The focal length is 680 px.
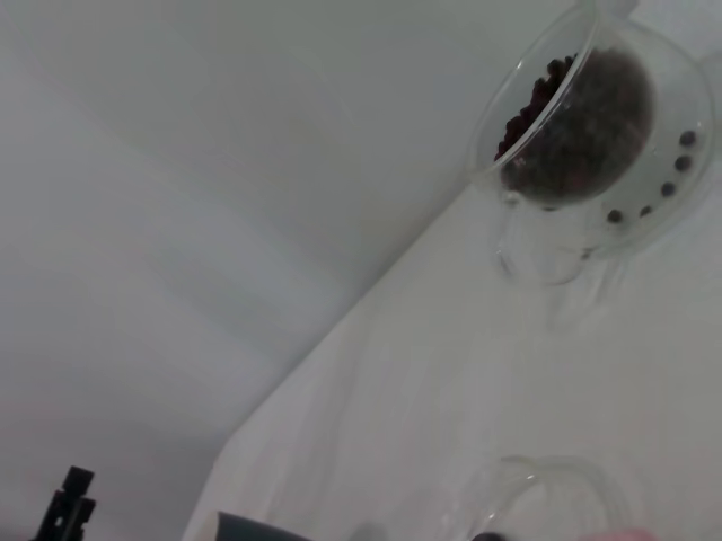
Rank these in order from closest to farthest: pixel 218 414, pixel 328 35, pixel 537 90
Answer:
1. pixel 537 90
2. pixel 328 35
3. pixel 218 414

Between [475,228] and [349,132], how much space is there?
0.526 ft

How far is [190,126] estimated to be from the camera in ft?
2.078

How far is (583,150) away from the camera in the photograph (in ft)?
0.932

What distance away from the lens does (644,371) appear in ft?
0.855

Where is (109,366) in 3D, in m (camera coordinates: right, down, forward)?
(-0.348, 0.127, 0.926)

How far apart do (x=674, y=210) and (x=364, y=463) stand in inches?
10.47

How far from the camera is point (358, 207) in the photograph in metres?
0.657

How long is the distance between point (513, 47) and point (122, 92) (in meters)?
0.348

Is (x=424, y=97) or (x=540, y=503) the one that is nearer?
(x=540, y=503)

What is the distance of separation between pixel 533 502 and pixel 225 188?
18.91 inches

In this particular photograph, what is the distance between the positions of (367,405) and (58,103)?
0.407 metres

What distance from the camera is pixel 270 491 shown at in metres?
0.637

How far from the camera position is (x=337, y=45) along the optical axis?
0.551 m

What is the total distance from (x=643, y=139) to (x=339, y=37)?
0.320 m

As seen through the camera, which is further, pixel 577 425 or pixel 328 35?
pixel 328 35

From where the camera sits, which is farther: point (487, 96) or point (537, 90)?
point (487, 96)

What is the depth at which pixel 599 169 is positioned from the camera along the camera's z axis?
289mm

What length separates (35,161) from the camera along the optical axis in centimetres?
69.9

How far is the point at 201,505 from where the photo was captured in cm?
90.2

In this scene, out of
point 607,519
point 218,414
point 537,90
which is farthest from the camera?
point 218,414

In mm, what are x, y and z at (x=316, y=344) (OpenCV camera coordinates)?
(-62, 85, 808)

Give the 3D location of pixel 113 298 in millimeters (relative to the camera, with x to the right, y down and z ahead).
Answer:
(-306, 31, 825)
